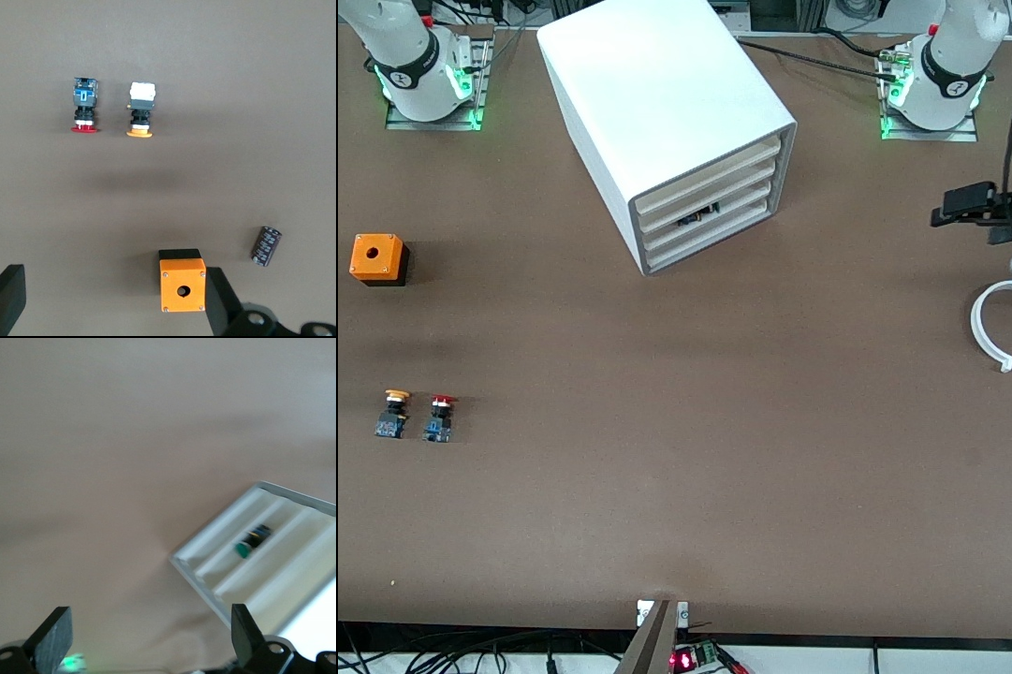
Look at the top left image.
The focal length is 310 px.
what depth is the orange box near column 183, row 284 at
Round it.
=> 49 cm
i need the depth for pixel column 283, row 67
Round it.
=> 47 cm
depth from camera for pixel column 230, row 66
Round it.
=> 47 cm
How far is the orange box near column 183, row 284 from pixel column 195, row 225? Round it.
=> 10 cm
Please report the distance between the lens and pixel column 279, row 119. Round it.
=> 50 cm
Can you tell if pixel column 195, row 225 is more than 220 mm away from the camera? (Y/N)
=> Y
